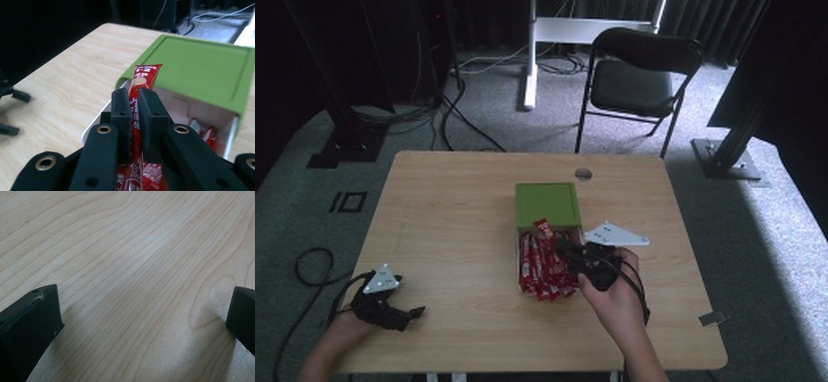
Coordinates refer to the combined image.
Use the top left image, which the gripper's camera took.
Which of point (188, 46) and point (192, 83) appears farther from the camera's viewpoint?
point (188, 46)

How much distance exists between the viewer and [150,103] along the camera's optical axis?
0.281ft

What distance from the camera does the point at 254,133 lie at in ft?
0.950

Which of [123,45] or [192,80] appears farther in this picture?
[123,45]

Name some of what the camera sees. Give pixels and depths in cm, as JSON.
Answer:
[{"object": "green box", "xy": [202, 68], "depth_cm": 22.5}]

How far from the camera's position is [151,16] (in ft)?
4.844

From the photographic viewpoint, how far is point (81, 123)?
0.343 meters

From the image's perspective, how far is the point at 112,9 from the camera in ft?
4.760

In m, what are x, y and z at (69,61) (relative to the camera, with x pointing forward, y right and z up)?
(0.511, -0.177, 0.102)

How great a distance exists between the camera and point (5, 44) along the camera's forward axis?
0.917 metres

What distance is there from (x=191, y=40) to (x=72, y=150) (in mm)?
268

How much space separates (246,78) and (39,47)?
46.10 inches

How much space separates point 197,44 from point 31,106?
0.370 meters

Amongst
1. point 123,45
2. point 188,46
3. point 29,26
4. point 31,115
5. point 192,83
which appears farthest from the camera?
point 29,26

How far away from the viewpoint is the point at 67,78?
453 millimetres

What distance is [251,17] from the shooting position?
1587 millimetres

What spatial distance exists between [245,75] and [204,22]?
6.235 feet

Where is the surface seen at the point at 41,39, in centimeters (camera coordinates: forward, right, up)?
(108.5, -55.7, 36.6)
